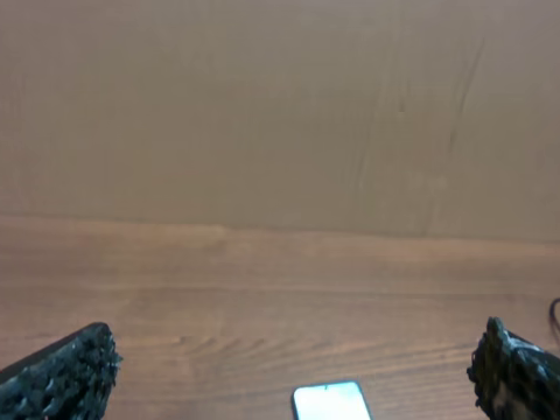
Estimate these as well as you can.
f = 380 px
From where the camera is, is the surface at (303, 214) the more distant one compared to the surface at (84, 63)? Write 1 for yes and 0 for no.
1
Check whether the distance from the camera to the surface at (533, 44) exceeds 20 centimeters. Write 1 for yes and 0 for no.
1
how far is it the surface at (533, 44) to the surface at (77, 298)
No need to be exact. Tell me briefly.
Close to 75 centimeters.
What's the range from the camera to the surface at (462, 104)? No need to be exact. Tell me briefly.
Maybe 59 centimeters.
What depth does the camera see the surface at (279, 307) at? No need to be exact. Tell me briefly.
The surface at (279, 307) sits about 52 centimeters away.
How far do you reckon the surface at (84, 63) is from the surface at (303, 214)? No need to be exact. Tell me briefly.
It comes to 41 centimeters.
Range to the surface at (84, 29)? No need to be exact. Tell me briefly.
It's 54 centimeters away.
